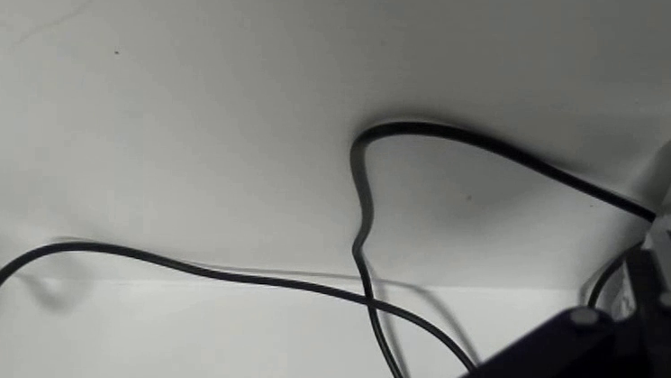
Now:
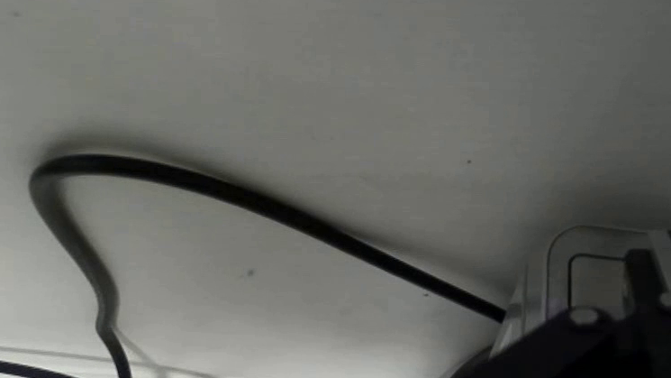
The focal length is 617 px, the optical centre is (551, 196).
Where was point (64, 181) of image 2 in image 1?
[371, 144]
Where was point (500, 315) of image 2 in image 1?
[651, 216]
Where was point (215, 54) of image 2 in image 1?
[490, 52]
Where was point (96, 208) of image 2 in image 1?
[382, 162]
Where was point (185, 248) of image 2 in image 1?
[431, 183]
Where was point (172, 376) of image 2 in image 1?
[387, 288]
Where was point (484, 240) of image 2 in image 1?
[642, 158]
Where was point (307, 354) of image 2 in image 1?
[493, 263]
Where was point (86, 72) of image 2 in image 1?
[409, 72]
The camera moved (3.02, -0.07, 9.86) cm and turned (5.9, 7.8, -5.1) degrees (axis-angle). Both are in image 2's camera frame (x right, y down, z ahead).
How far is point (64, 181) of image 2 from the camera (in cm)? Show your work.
Match in image 1: (371, 144)
Lens distortion: small
Without the rotation = (371, 144) rotated by (-5.9, -7.8, 5.1) degrees = (279, 186)
Shift in x = 279 - 64 = 215 px
Pixels from centre = 279 - 551 = -272 px
Depth = (focal length · move right - pixels from centre · move ahead) / shift = (617 · 3.02 - (-272) · 9.86) / 215 = (1863.34 - (-2681.92)) / 215 = 4545.26 / 215 = 21.1 cm
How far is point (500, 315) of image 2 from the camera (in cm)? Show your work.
Match in image 1: (651, 216)
Lens distortion: small
Without the rotation = (651, 216) rotated by (-5.9, -7.8, 5.1) degrees = (562, 284)
Shift in x = 562 - 500 = 62 px
Pixels from centre = 562 - 551 = 11 px
Depth = (focal length · move right - pixels from centre · move ahead) / shift = (617 · 3.02 - 11 · 9.86) / 62 = (1863.34 - 108.46) / 62 = 1754.88 / 62 = 28.3 cm
